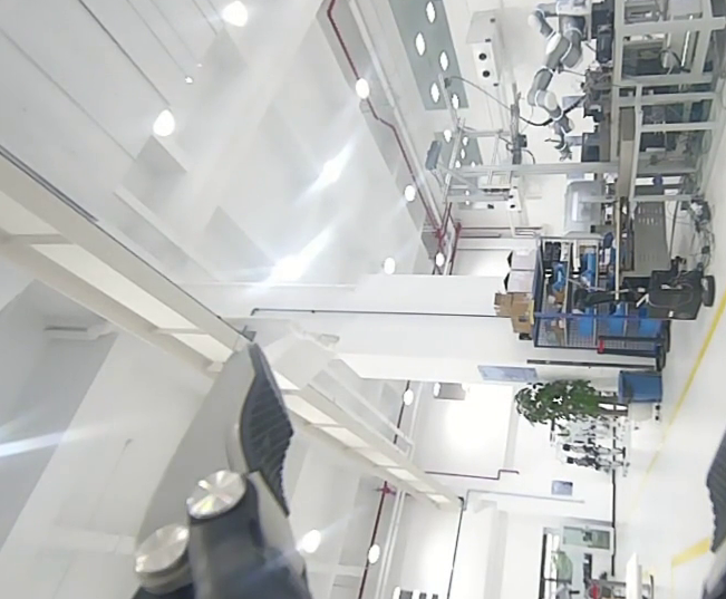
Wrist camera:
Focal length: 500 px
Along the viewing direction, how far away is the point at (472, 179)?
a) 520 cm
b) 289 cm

a

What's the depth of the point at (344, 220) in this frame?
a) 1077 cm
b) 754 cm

a

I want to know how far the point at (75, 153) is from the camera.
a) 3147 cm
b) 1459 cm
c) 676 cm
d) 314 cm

c

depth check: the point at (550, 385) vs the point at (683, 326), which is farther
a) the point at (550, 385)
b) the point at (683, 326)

a

